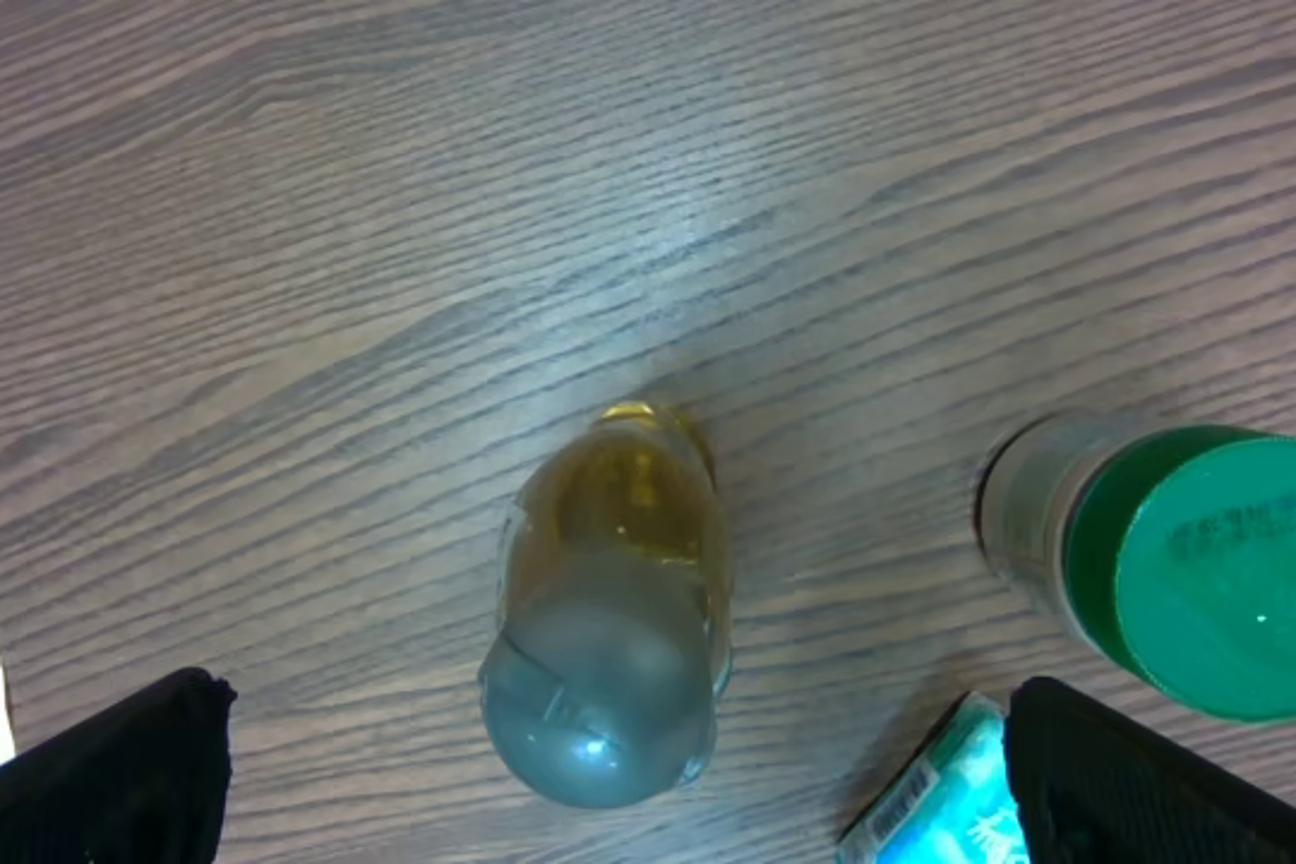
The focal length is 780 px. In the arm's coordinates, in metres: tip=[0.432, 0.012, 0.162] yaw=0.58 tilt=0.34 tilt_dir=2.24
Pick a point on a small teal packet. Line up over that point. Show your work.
Small teal packet: pixel (942, 819)
Spot straight below the gripper: (632, 711)
Gap right in the image ≈ 0.092 m
Gap up in the image ≈ -0.097 m
Image right, in the arm's axes = (cos(yaw), sin(yaw)) = (cos(0.58), sin(0.58)) = (0.836, 0.548)
Image up, in the arm's axes = (-sin(yaw), cos(yaw)) = (-0.548, 0.836)
Move = gap right * image right + gap up * image up = 0.092 * (0.836, 0.548) + (-0.097) * (-0.548, 0.836) = (0.130, -0.031) m
Target = tip + move = (0.432, 0.012) + (0.130, -0.031) = (0.562, -0.019) m
Distance to move = sqrt(0.130^2 + (-0.031)^2) = 0.134 m
Lined up before the move (within 0.02 m)? 0.134 >= 0.02, so no
